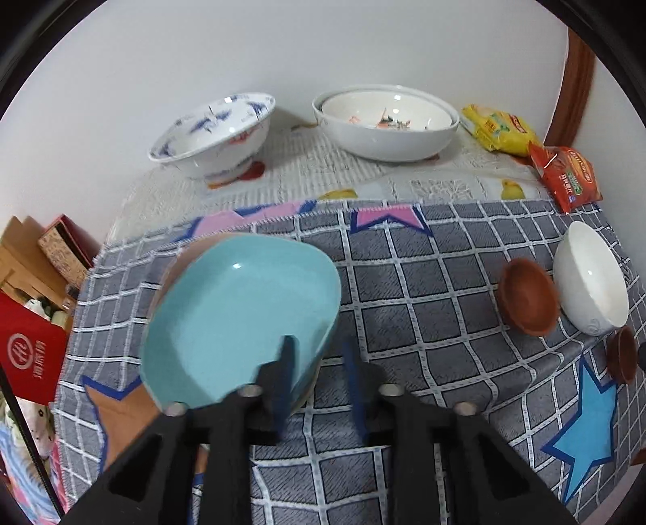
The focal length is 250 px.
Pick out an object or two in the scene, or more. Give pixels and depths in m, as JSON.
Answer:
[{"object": "large white bowl", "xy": [385, 118], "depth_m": 0.326}, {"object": "teal dish", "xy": [242, 315], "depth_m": 0.179}, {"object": "blue-patterned bowl", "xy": [212, 133], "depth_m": 0.320}]

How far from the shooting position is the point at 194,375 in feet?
0.527

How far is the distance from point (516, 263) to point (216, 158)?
0.317 metres

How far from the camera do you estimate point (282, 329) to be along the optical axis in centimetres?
16.7

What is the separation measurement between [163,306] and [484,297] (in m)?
0.275

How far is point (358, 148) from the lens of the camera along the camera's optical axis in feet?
0.834

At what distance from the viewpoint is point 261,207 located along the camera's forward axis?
24.9 centimetres

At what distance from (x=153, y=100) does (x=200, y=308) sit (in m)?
0.383

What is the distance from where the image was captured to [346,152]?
12.13 inches

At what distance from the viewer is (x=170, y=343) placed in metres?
0.170

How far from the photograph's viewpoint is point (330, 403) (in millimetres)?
155

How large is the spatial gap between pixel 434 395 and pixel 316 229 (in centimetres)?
17.2

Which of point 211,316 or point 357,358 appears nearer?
point 357,358

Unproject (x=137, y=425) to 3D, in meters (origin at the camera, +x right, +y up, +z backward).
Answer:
(-0.152, -0.120, -0.140)

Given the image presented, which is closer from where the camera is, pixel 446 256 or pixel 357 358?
pixel 357 358

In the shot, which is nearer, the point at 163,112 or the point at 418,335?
the point at 418,335

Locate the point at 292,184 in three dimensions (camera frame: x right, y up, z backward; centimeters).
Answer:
(-3.1, 11.4, -27.8)

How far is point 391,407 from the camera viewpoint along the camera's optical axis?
0.233 feet
